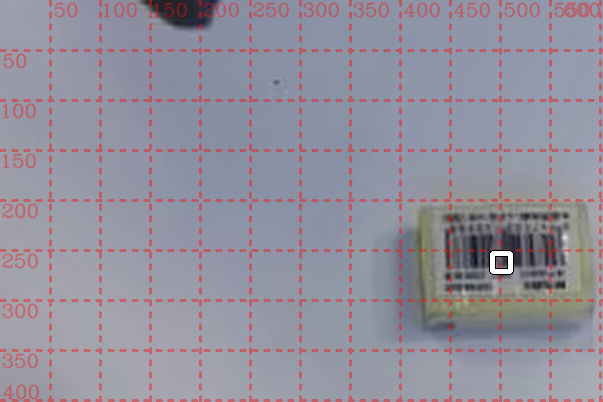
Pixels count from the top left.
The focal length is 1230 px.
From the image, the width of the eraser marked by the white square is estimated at 33 mm.
